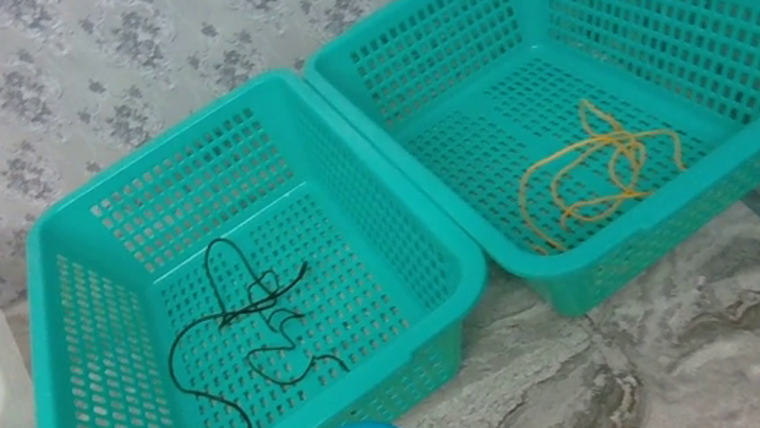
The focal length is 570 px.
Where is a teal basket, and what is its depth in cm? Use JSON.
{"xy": [205, 226], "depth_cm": 53.6}
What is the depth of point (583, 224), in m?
0.417
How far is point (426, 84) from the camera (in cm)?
54.6
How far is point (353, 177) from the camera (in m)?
0.426
